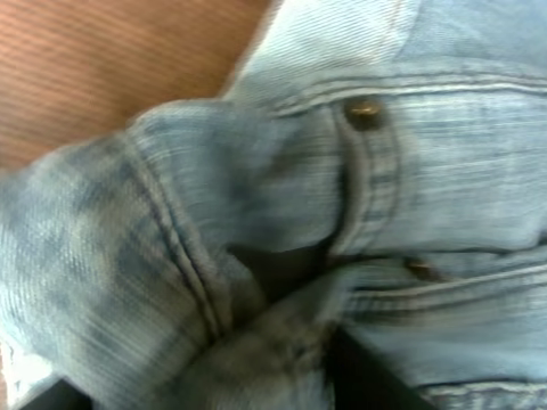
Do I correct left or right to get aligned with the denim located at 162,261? left
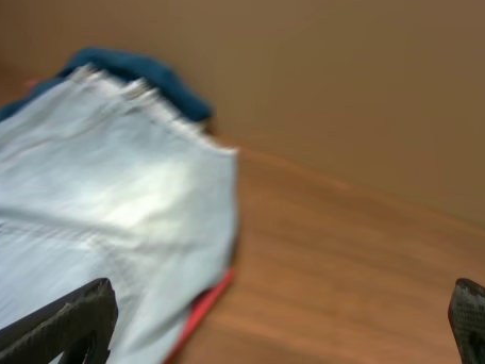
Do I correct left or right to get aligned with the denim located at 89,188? left
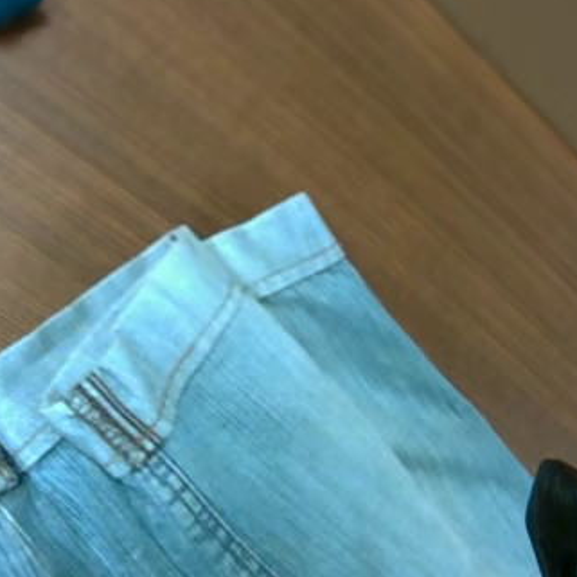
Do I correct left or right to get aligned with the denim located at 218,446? left
